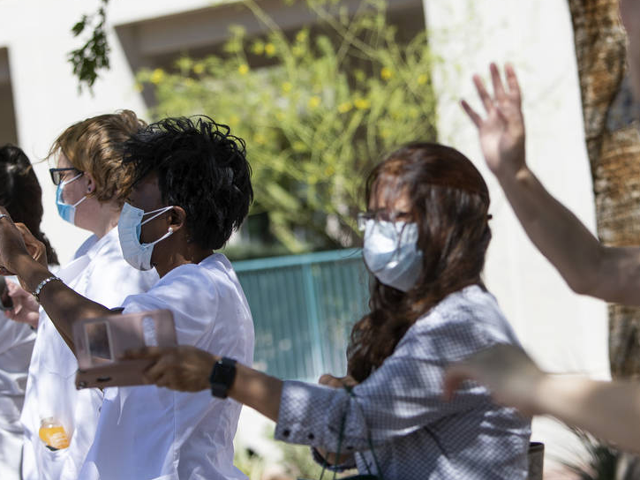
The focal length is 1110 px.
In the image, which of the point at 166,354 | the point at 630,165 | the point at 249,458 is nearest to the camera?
the point at 166,354

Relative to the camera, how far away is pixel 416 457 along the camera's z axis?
7.88 ft

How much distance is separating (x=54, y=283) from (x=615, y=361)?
93.1 inches

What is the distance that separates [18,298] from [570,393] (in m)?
2.83

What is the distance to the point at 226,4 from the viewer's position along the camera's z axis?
1035 centimetres

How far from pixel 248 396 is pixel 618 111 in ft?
2.98

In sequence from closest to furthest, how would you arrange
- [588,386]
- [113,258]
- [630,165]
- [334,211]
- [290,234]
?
1. [588,386]
2. [113,258]
3. [630,165]
4. [334,211]
5. [290,234]

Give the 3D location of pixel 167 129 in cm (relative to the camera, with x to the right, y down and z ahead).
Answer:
(-46, -34, 338)

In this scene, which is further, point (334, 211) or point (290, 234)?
point (290, 234)

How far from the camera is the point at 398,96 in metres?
10.3

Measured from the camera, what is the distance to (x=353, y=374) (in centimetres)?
264

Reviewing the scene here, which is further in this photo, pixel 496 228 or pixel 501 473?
pixel 496 228

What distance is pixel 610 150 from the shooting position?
13.8 ft

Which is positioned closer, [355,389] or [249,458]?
[355,389]

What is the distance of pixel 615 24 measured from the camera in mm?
4161

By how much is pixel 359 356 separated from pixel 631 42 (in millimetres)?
995

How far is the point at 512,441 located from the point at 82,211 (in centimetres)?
196

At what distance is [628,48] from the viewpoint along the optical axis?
2.01 meters

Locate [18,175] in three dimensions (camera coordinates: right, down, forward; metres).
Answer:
(-1.17, -0.25, 4.38)

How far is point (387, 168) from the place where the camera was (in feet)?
8.26

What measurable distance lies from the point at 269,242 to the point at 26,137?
5173mm

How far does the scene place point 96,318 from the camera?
226 centimetres

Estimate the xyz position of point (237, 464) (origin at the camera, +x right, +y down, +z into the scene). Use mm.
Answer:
(-591, 1607, 8028)
